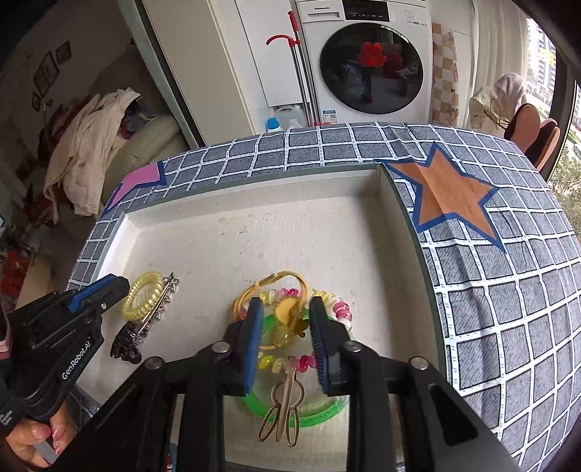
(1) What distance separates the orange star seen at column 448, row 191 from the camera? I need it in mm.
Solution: 187
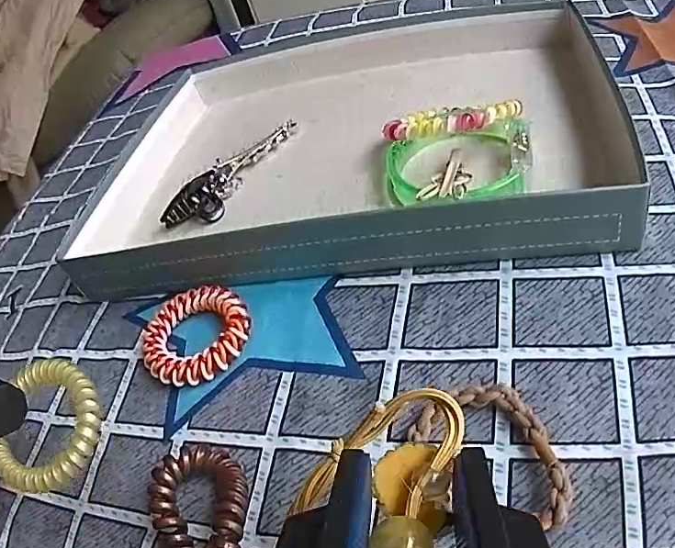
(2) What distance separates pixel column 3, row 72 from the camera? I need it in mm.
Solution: 964
